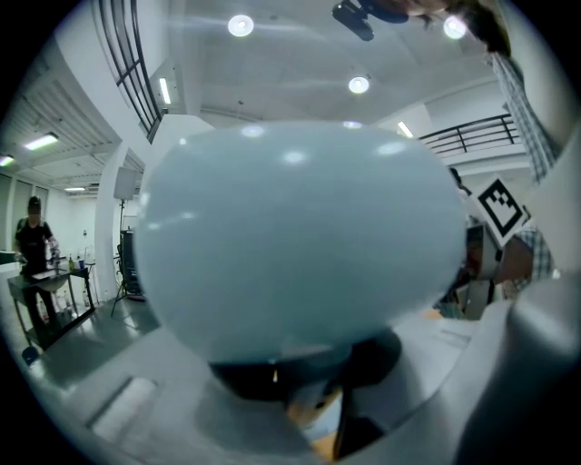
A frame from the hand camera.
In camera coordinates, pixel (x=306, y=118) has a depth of 377 cm.
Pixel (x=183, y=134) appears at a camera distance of 170 cm.
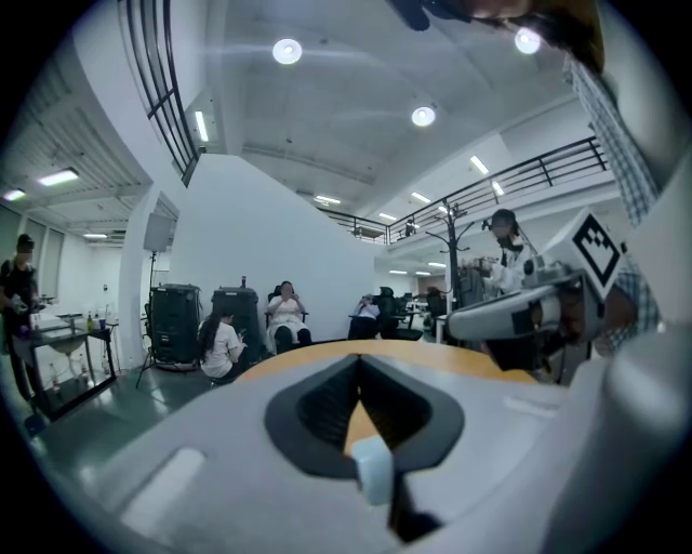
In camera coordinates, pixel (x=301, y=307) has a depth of 220 cm.
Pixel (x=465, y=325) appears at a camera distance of 11 cm.
